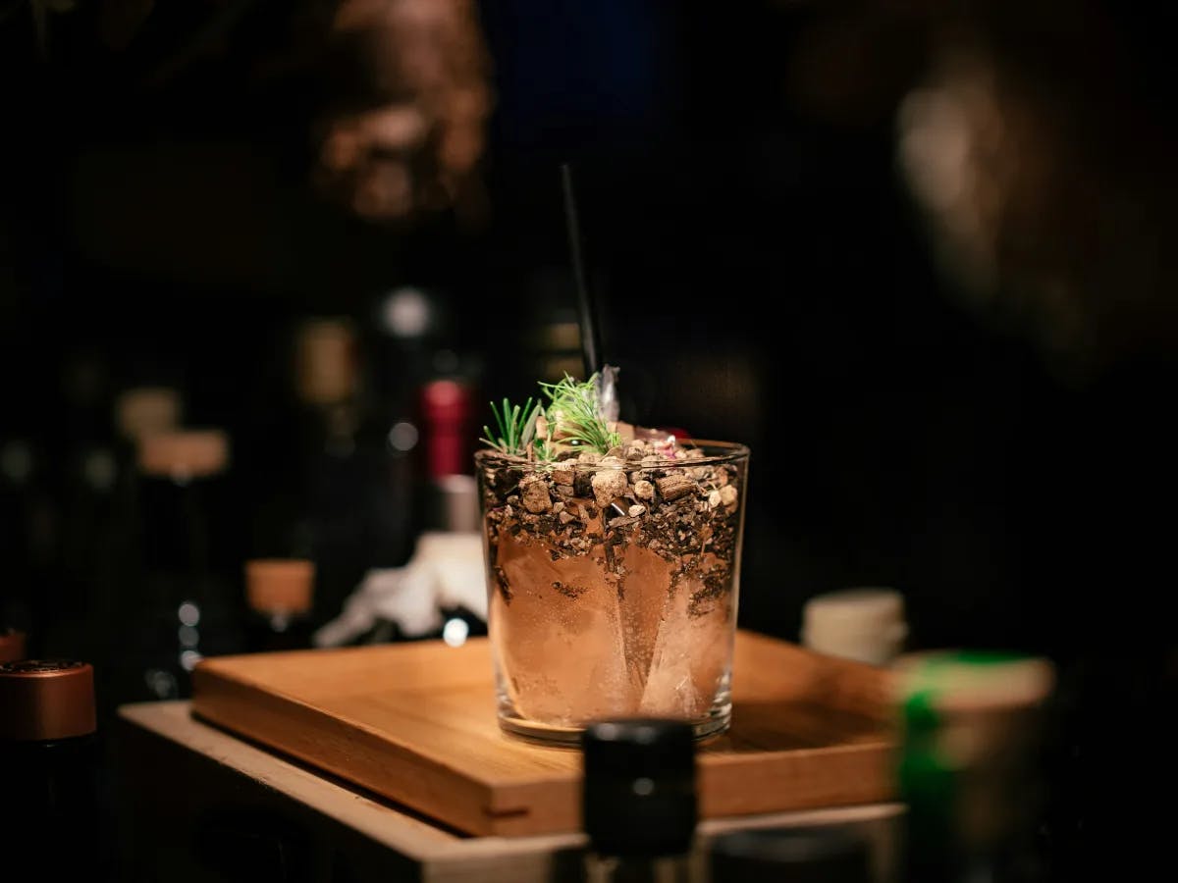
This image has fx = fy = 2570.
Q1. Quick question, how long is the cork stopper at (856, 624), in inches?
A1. It's about 1.5 in long.

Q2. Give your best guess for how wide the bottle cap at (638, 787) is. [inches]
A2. Probably around 1.3 in.

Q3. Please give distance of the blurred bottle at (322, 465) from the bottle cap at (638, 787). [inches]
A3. Just about 26.5 in.

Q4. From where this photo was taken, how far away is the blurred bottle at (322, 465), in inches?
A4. Roughly 54.2 in.

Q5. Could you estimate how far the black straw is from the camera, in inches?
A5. Looks like 35.9 in.

